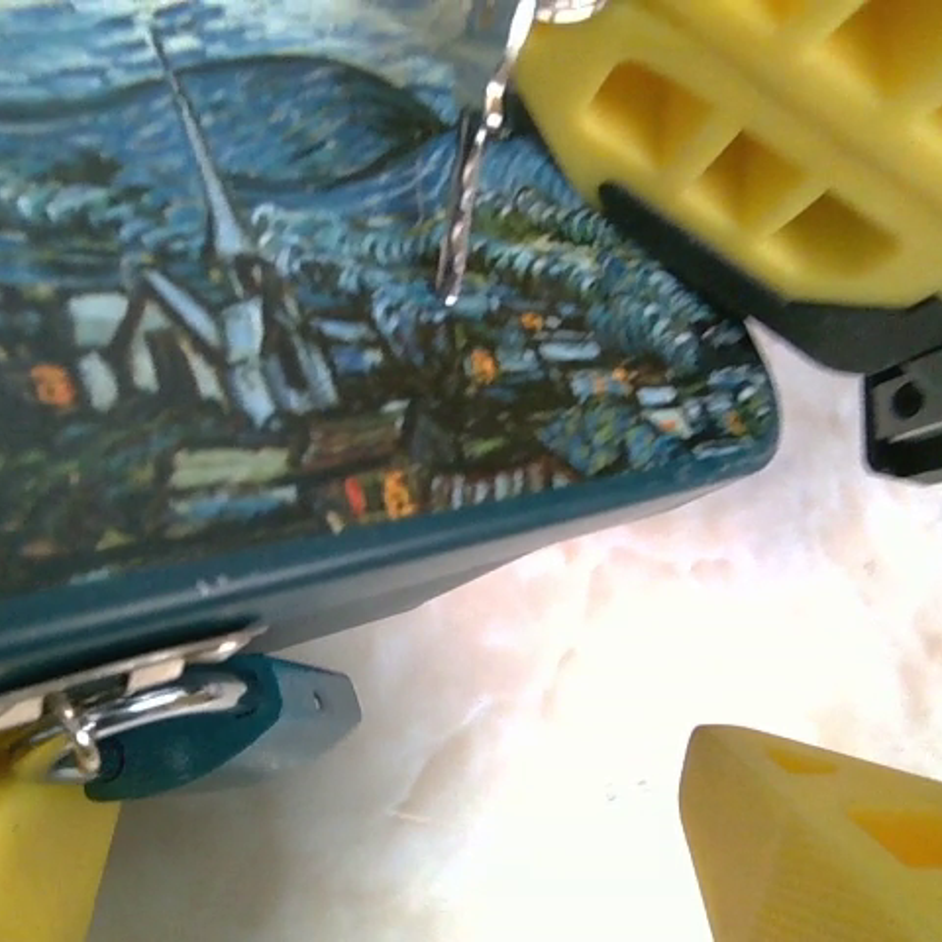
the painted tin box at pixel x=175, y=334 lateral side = left
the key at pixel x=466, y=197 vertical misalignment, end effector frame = up: 2.5 inches
